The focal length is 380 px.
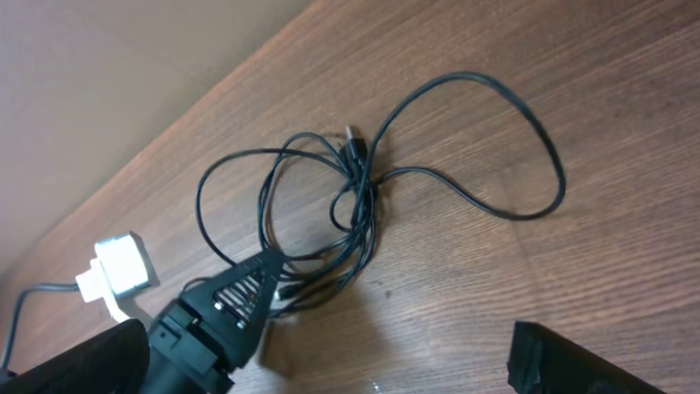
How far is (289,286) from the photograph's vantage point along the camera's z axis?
331mm

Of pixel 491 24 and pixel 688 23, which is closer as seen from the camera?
pixel 688 23

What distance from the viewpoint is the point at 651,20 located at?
9.04 inches

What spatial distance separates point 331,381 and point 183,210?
287 millimetres

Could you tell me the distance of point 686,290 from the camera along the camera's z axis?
0.189 m

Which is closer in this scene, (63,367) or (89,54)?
(63,367)

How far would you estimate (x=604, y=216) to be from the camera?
21.6 cm

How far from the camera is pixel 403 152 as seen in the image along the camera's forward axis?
30.3 cm

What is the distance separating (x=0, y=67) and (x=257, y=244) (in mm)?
371

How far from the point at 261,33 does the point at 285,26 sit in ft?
0.125

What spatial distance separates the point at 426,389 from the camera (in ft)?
0.803

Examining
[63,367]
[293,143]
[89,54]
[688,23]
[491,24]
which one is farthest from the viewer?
[89,54]

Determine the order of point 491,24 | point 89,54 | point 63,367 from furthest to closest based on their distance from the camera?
point 89,54 → point 491,24 → point 63,367

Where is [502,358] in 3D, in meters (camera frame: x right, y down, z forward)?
(0.089, 0.094, 0.225)

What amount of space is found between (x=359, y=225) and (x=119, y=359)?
0.739 feet

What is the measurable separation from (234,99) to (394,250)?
29.4cm

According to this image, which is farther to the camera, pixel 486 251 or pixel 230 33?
pixel 230 33

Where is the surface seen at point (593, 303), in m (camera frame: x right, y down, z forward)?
(0.130, 0.057, 0.209)

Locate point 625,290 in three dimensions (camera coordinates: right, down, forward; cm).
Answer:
(14.3, 4.9, 20.2)

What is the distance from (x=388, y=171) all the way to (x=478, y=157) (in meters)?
0.070

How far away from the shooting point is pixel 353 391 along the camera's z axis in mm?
273

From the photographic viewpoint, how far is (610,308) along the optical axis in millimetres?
204

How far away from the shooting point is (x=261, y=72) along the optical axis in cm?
44.2
